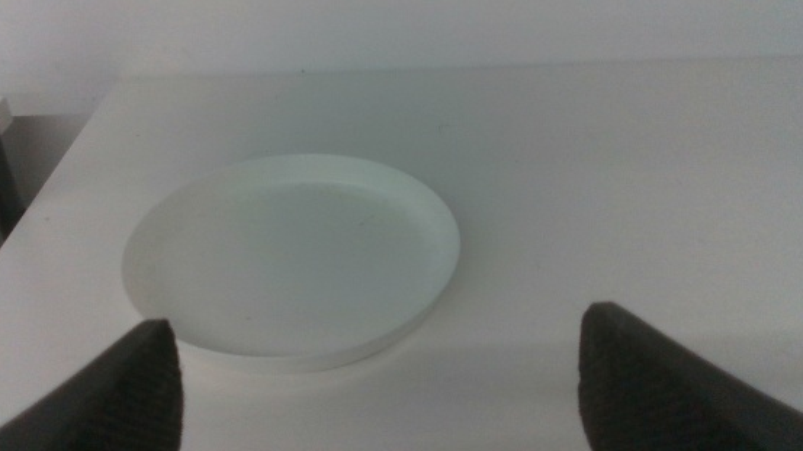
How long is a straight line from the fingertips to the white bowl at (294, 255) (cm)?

26.4 cm.

